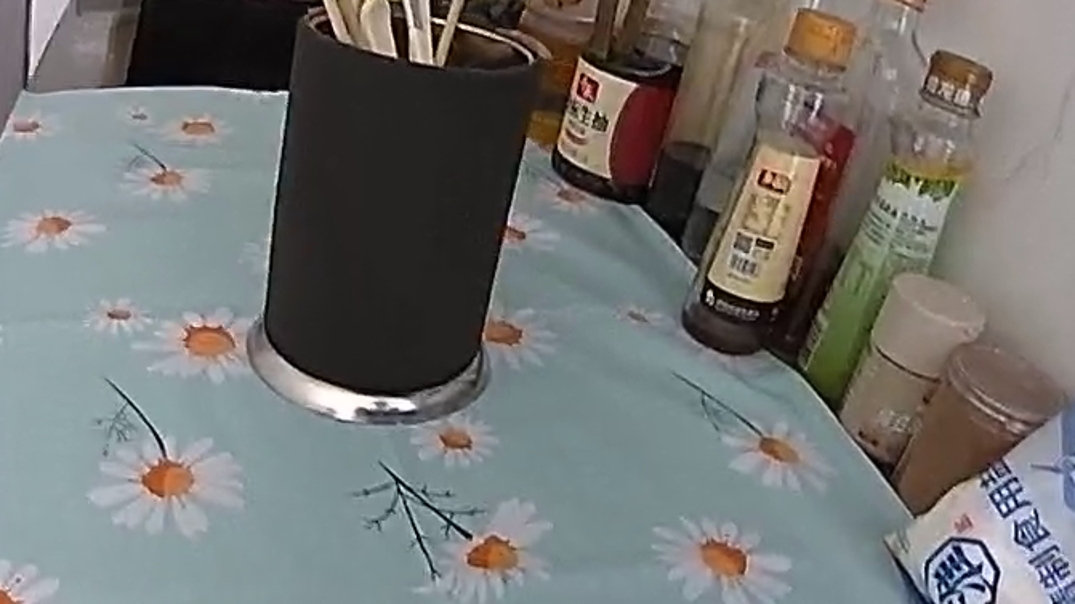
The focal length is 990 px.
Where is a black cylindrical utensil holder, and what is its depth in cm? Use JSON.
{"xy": [394, 186], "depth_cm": 38.4}
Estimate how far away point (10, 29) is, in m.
1.054
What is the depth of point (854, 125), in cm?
51.1
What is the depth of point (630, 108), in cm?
68.0
